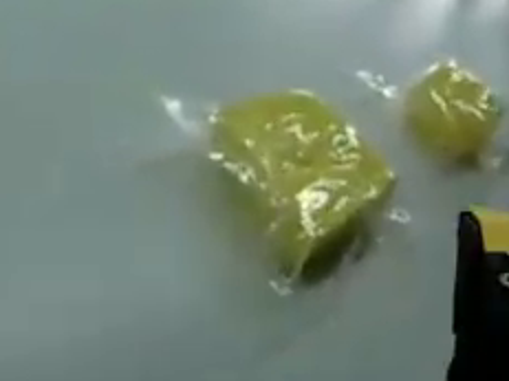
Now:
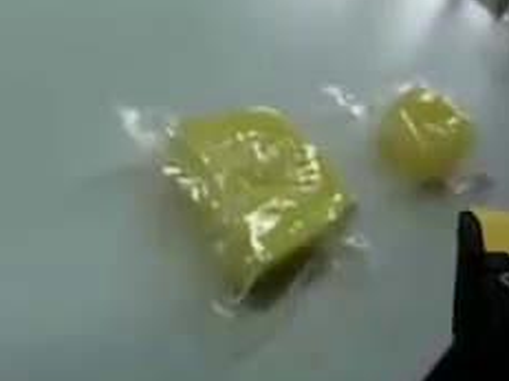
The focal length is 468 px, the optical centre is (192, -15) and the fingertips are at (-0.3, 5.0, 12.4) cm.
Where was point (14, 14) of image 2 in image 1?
[42, 16]
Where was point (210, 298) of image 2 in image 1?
[265, 277]
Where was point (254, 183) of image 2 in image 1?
[298, 164]
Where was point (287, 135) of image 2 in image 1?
[326, 116]
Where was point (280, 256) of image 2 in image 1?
[332, 231]
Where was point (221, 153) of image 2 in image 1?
[264, 136]
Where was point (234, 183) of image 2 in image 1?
[279, 165]
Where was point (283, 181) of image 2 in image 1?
[325, 161]
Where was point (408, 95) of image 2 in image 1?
[437, 75]
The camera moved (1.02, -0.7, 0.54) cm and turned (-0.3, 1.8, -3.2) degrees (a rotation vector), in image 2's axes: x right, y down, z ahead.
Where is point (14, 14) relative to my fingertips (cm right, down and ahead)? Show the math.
Match in image 1: (42, 16)
Lens distortion: too large to triangulate
Depth: about 30.6 cm
Right of the camera: about -12.3 cm
Down from the camera: about 2.0 cm
Offset = (right, down, depth) - fingertips = (-12.3, 2.0, 30.6) - (-0.3, 5.0, 12.4) = (-12.0, -3.0, 18.2) cm
Would closing now pinch that exact spot? no
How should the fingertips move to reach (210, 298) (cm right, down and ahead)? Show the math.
Match in image 1: (265, 277)
Lens distortion: too large to triangulate
Depth: about 18.2 cm
Right of the camera: about 0.8 cm
Down from the camera: about 14.6 cm
Offset = (right, down, depth) - fingertips = (0.8, 14.6, 18.2) - (-0.3, 5.0, 12.4) = (1.1, 9.6, 5.8) cm
Would closing now pinch that exact spot? no
